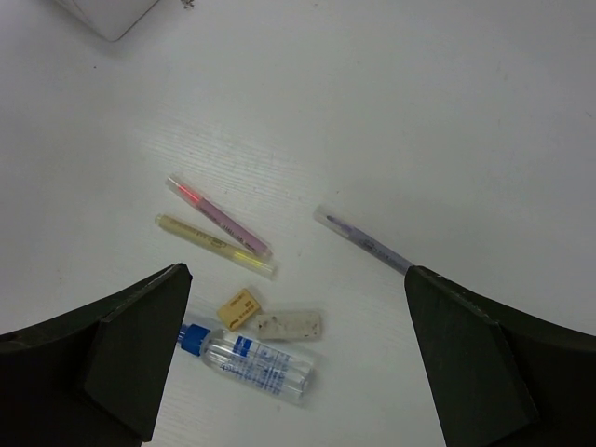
the blue-and-white tube at pixel (x=252, y=358) camera distance:
0.301m
viewer distance to the pale eraser at pixel (x=291, y=324):
0.308m
point (x=510, y=62) distance from viewpoint:
0.371m
the yellow pen at pixel (x=215, y=244) range from camera:
0.325m
lens-to-dark purple pen at pixel (x=363, y=244) distance:
0.330m
the tan eraser at pixel (x=239, y=305) z distance from camera:
0.309m
closer: the pink pen at pixel (x=219, y=217) or point (x=515, y=332):
point (x=515, y=332)
point (x=423, y=220) distance from viewpoint:
0.335m
